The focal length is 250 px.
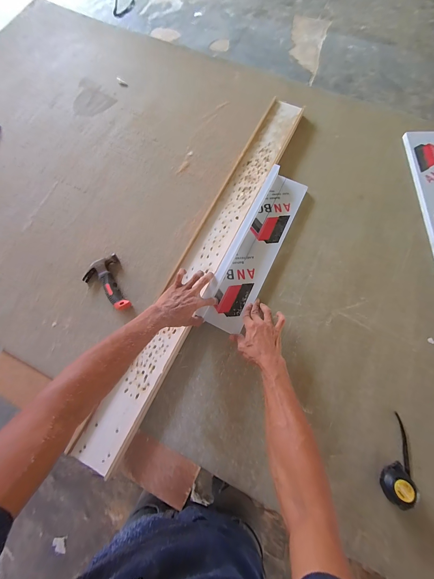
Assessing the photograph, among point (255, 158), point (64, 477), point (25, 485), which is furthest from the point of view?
point (64, 477)

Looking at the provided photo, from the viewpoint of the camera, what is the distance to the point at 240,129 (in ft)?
2.59

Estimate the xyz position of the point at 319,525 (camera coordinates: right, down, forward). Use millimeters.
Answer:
(122, 281, 297)

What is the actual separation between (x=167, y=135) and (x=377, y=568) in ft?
3.94

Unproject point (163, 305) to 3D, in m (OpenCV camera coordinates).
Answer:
(-0.116, 0.035, 0.539)

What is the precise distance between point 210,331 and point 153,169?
1.770 ft

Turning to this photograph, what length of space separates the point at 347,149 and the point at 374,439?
810mm

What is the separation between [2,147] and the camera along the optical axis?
2.664ft

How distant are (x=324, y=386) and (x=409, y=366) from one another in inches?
8.45

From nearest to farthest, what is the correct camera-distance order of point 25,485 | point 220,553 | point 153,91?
point 25,485 < point 220,553 < point 153,91

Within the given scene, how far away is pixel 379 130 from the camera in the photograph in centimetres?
80.6

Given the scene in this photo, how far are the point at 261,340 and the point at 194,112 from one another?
77.9 centimetres

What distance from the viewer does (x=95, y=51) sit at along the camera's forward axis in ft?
3.08

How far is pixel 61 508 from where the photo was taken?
113.3 cm

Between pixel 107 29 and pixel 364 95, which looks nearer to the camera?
pixel 107 29

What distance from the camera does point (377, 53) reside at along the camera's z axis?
74.17 inches

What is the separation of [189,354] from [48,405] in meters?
0.34

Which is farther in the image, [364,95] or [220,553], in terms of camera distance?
[364,95]

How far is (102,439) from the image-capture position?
54.5 cm

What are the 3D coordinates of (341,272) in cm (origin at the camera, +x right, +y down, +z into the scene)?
(33.4, -4.5, 66.9)

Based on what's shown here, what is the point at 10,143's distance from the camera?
81.6 centimetres

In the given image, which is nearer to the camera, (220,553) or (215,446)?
(220,553)

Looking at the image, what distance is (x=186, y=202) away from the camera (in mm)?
749
